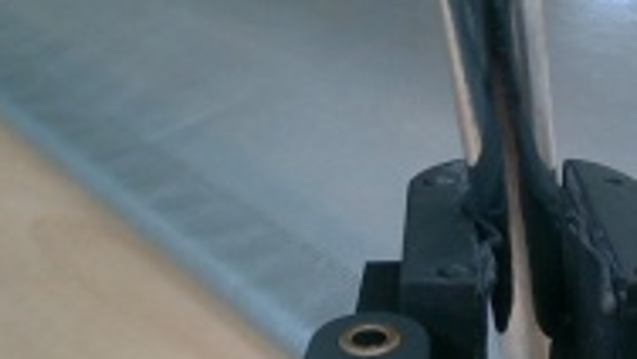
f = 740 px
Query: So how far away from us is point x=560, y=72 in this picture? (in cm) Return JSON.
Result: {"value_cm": 26}
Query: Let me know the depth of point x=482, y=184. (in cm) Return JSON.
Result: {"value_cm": 8}
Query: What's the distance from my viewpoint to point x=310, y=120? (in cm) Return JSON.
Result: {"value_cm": 28}
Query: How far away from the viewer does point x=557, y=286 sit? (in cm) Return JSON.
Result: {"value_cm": 9}
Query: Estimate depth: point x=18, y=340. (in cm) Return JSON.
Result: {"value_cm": 23}
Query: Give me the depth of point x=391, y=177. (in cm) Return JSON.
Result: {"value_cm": 24}
